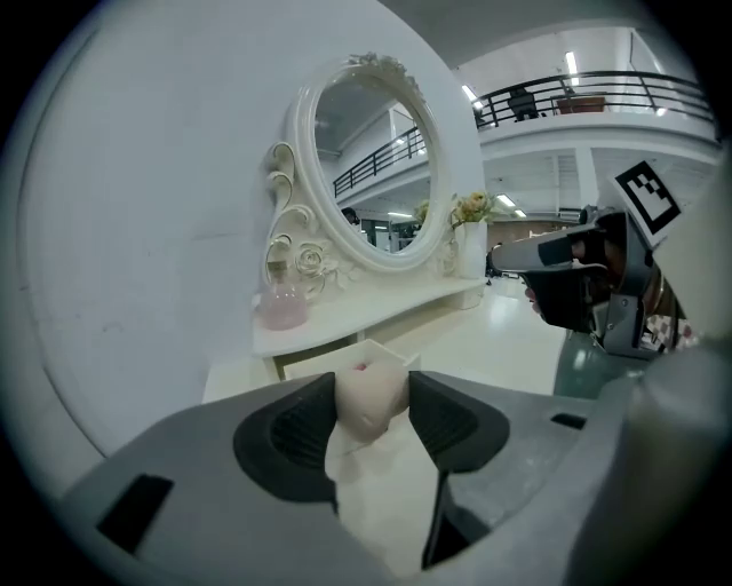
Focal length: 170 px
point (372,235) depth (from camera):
4674 millimeters
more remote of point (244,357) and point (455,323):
point (455,323)
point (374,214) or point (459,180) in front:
point (459,180)
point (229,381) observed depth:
240 millimeters
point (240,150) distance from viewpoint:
234 millimeters
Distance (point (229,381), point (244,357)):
76 millimeters
